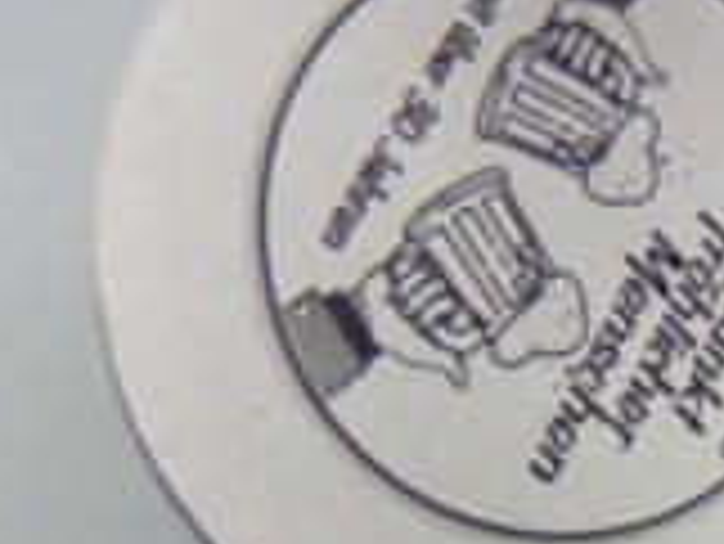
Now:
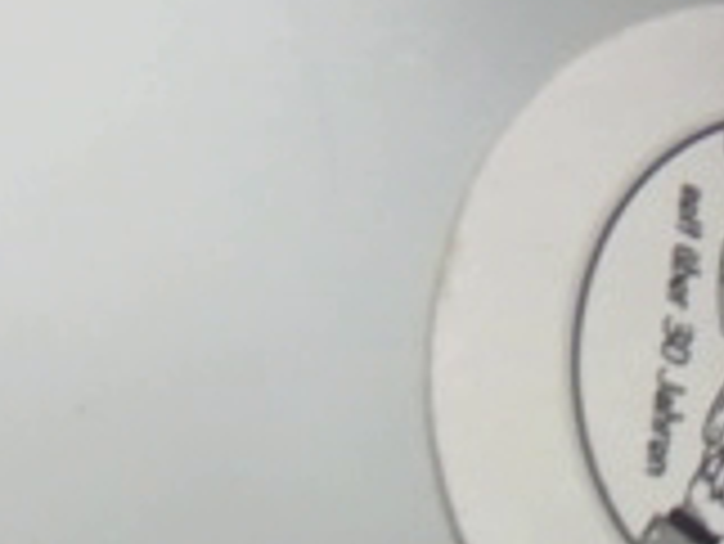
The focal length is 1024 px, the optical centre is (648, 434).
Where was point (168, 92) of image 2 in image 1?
out of view
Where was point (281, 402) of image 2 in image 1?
[28, 195]
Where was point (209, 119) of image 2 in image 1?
out of view
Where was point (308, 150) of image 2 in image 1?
out of view
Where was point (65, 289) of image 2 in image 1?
out of view
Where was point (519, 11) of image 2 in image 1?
out of view
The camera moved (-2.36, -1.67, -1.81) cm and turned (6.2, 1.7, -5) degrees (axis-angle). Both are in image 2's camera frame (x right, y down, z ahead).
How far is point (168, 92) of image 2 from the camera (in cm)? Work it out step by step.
In image 1: out of view, so can't triangulate
Depth by eye ≈ 10.0 cm
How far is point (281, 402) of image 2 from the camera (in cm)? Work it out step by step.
In image 1: (28, 195)
Lens distortion: too large to triangulate
Depth by eye ≈ 10.7 cm
